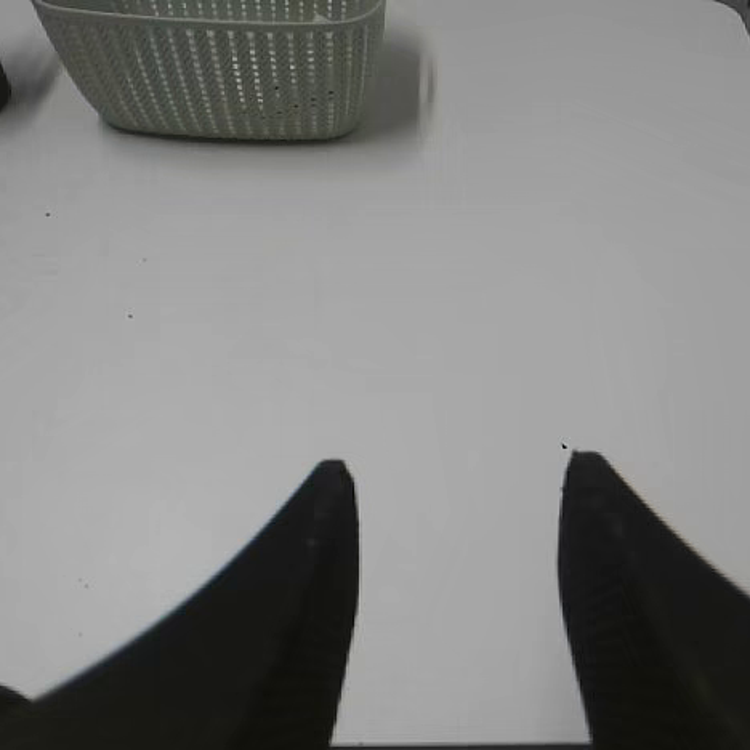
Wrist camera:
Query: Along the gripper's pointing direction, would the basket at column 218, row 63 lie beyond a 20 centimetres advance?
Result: yes
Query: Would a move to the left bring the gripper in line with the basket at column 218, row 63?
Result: yes
